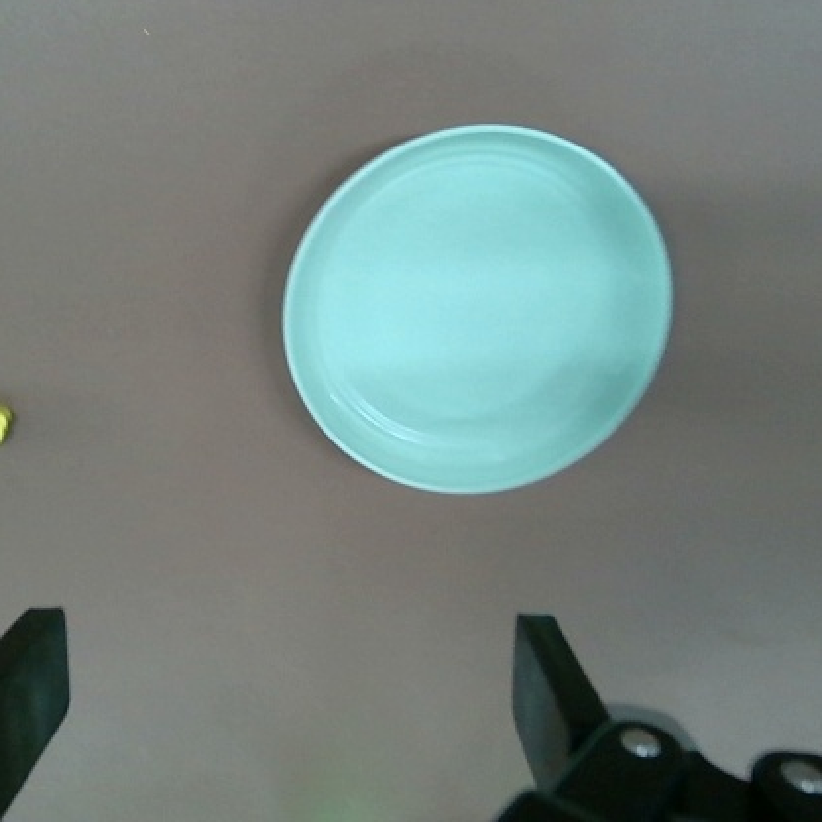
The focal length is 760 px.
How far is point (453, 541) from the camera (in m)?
0.466
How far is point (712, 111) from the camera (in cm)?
37.9
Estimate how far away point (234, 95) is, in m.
0.369
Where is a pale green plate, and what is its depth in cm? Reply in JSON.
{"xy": [478, 307], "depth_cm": 40.8}
